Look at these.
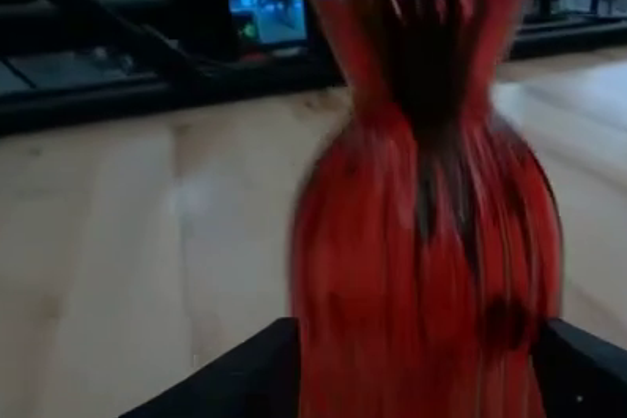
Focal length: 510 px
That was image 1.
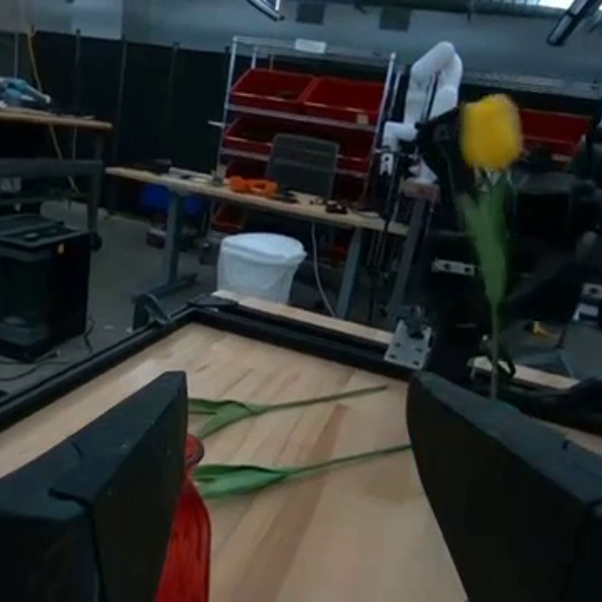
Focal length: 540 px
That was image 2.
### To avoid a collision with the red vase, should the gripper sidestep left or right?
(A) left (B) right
(B)

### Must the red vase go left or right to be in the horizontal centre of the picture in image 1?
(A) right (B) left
(B)

